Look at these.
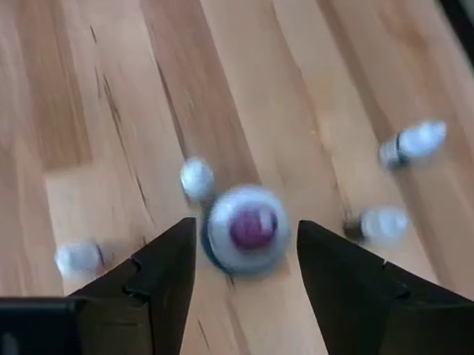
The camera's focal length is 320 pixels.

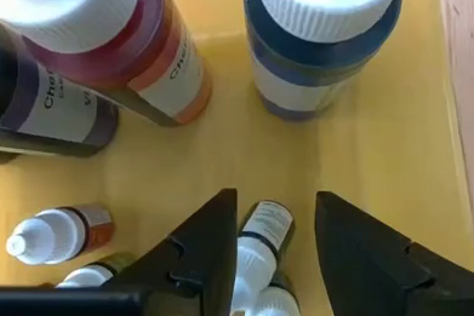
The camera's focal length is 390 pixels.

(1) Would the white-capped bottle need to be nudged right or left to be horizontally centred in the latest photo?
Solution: right
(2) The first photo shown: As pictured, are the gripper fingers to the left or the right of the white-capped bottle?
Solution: left
